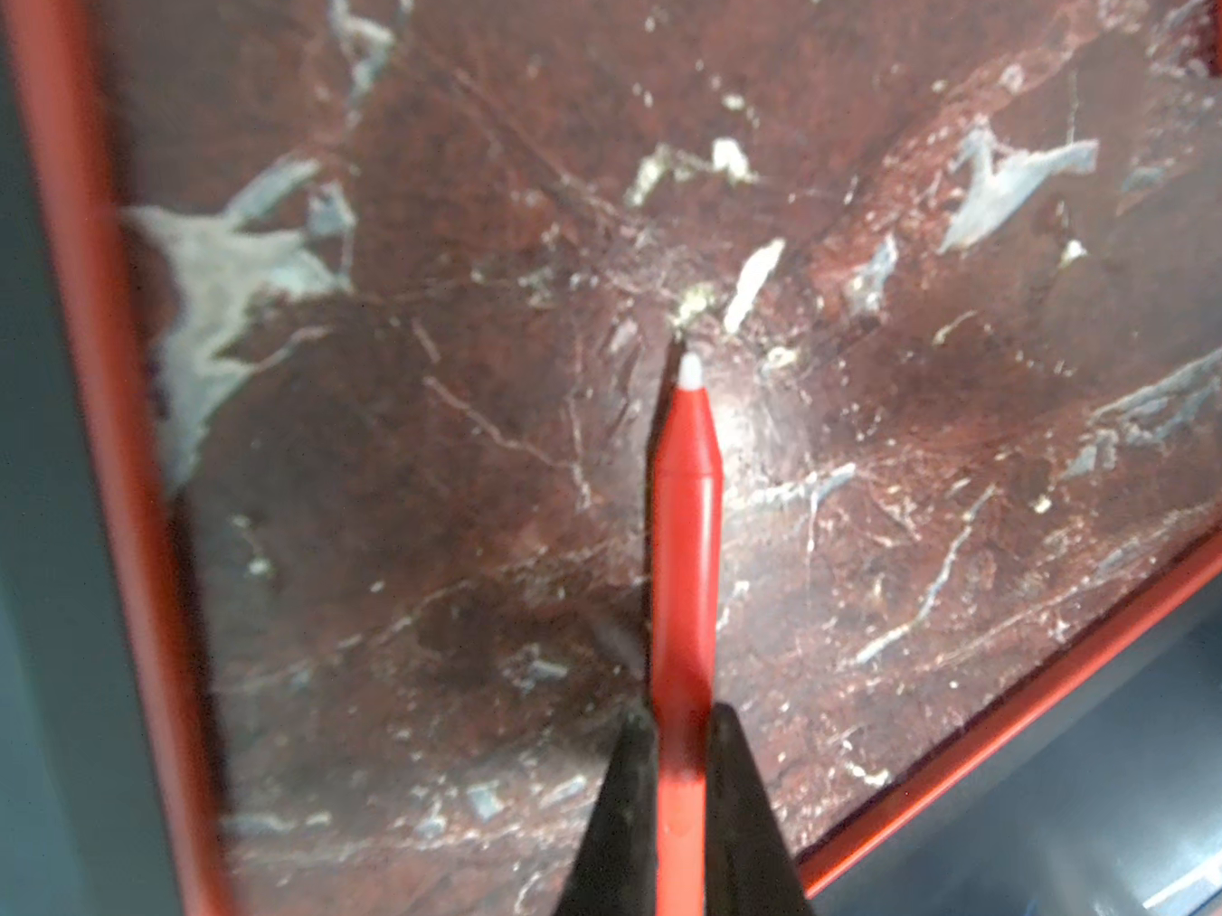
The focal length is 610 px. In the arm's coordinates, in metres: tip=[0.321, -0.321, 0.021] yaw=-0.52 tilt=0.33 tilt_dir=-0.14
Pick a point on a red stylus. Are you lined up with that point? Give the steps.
Red stylus: pixel (689, 459)
Where the gripper would land: (674, 714)
Offset right in the picture: about 0.001 m
Offset up in the picture: about 0.044 m
Picture right, in the arm's axes = (cos(yaw), sin(yaw)) = (cos(-0.52), sin(-0.52)) = (0.868, -0.497)
Picture up, in the arm's axes = (-sin(yaw), cos(yaw)) = (0.497, 0.868)
Move = offset right * picture right + offset up * picture up = 0.001 * (0.868, -0.497) + 0.044 * (0.497, 0.868) = (0.023, 0.038) m
New position = tip + move = (0.321, -0.321) + (0.023, 0.038) = (0.344, -0.283) m
Distance to move = sqrt(0.023^2 + 0.038^2) = 0.044 m
Lined up (within 0.02 m)? 0.044 >= 0.02, so no
